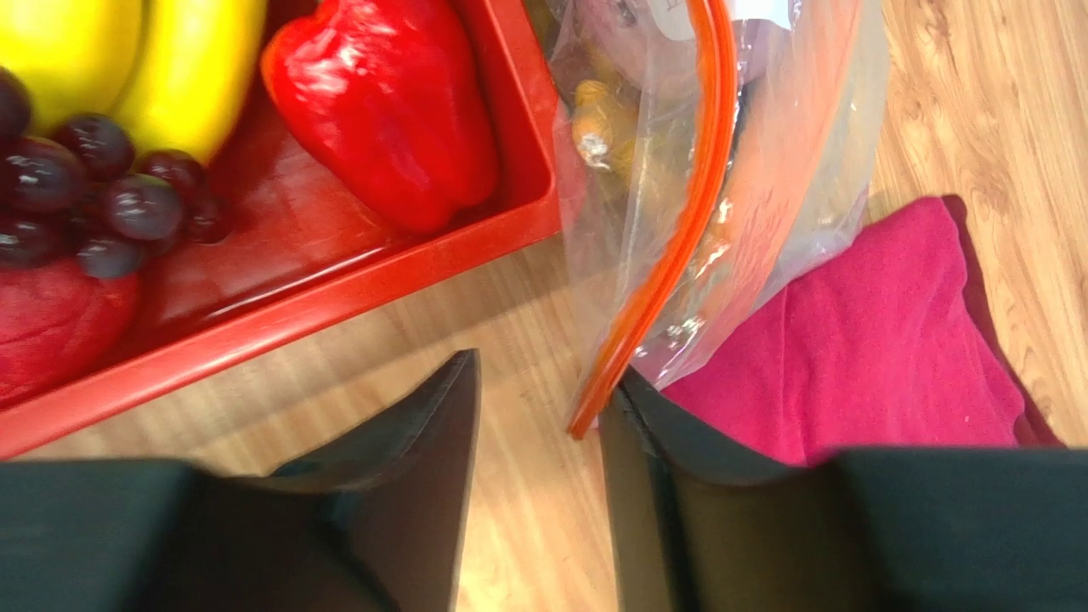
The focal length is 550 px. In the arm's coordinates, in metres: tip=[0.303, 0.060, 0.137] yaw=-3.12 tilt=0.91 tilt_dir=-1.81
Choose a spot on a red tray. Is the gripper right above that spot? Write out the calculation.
Red tray: at (383, 274)
Spot straight below the gripper: (458, 336)
Gap right in the picture ≈ -0.038 m
Gap up in the picture ≈ 0.027 m
Picture right, in the arm's axes = (cos(yaw), sin(yaw)) = (cos(-3.12), sin(-3.12)) = (-1.000, -0.022)
Picture up, in the arm's axes = (-sin(yaw), cos(yaw)) = (0.022, -1.000)
Move = gap right · picture right + gap up · picture up = -0.038 · (-1.000, -0.022) + 0.027 · (0.022, -1.000) = (0.039, -0.026) m
New position = tip + move = (0.303, 0.060) + (0.039, -0.026) = (0.342, 0.034) m
Length of the move = √(0.039² + (-0.026)²) = 0.047 m
Lined up (within 0.02 m)? 0.047 ≥ 0.02, so no
